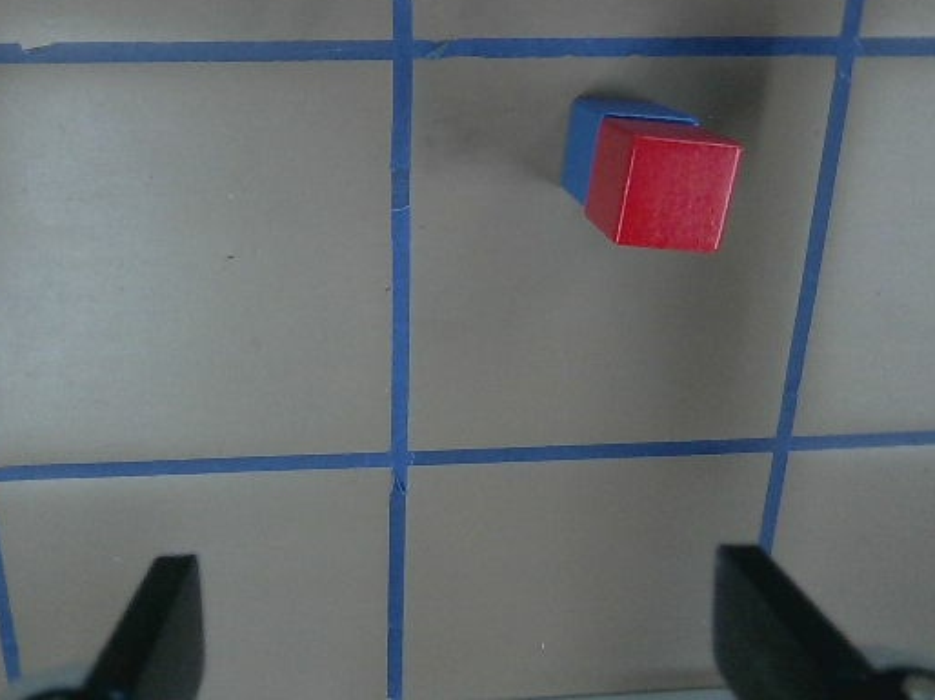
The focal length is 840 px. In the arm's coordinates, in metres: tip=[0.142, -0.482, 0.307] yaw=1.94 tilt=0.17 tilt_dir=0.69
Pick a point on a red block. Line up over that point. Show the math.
Red block: at (663, 177)
Where the gripper would land: (380, 226)
Offset right in the picture ≈ 0.114 m
Offset up in the picture ≈ 0.040 m
Picture right, in the arm's axes = (cos(yaw), sin(yaw)) = (cos(1.94), sin(1.94)) = (-0.361, 0.933)
Picture up, in the arm's axes = (-sin(yaw), cos(yaw)) = (-0.933, -0.361)
Move = offset right × picture right + offset up × picture up = 0.114 × (-0.361, 0.933) + 0.040 × (-0.933, -0.361) = (-0.078, 0.092) m
Target = tip + move = (0.142, -0.482) + (-0.078, 0.092) = (0.064, -0.390) m
Distance to move = √((-0.078)² + 0.092²) = 0.121 m
Lined up to begin with (within 0.02 m)? 0.121 ≥ 0.02, so no
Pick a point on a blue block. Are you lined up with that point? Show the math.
Blue block: at (590, 110)
Where the gripper would land: (380, 226)
Offset right in the picture ≈ 0.105 m
Offset up in the picture ≈ 0.063 m
Picture right, in the arm's axes = (cos(yaw), sin(yaw)) = (cos(1.94), sin(1.94)) = (-0.361, 0.933)
Picture up, in the arm's axes = (-sin(yaw), cos(yaw)) = (-0.933, -0.361)
Move = offset right × picture right + offset up × picture up = 0.105 × (-0.361, 0.933) + 0.063 × (-0.933, -0.361) = (-0.097, 0.075) m
Target = tip + move = (0.142, -0.482) + (-0.097, 0.075) = (0.045, -0.407) m
Distance to move = √((-0.097)² + 0.075²) = 0.123 m
Lined up (within 0.02 m)? 0.123 ≥ 0.02, so no
